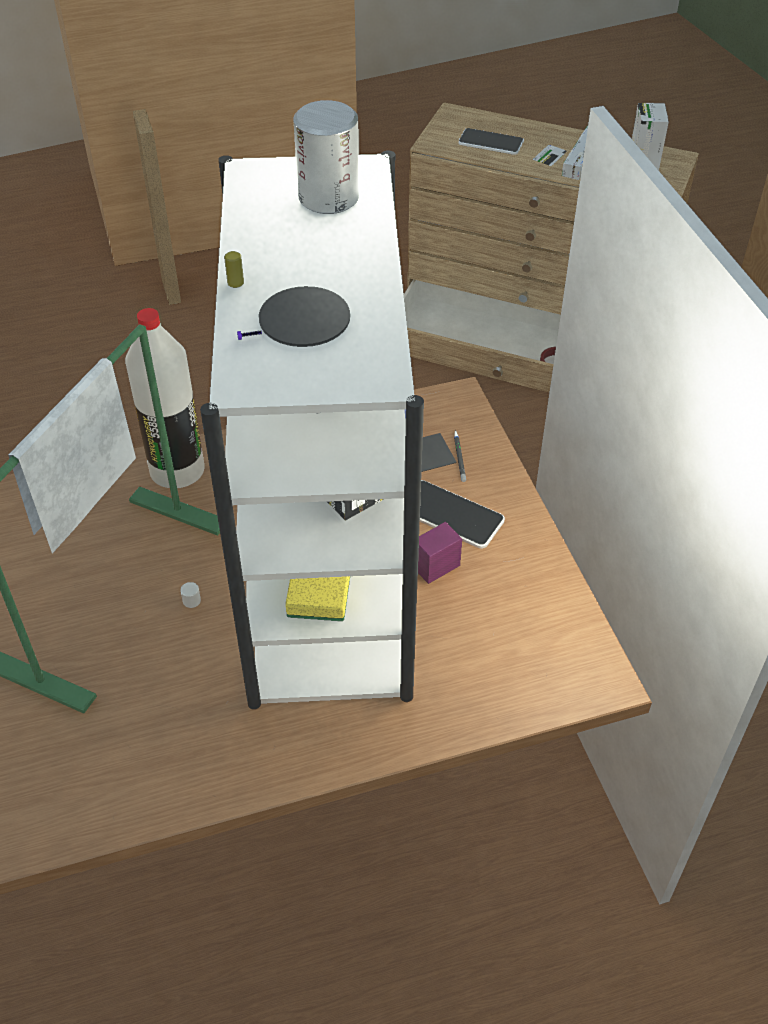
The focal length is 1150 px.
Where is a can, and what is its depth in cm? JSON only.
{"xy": [327, 156], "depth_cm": 131.9}
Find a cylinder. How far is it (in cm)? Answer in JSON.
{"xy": [190, 595], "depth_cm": 164.7}
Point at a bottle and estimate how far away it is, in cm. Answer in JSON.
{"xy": [170, 401], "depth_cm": 169.2}
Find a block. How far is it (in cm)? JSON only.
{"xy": [438, 552], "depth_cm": 165.6}
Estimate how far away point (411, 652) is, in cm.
147.7
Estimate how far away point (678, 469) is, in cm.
167.5
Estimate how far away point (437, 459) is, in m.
1.865
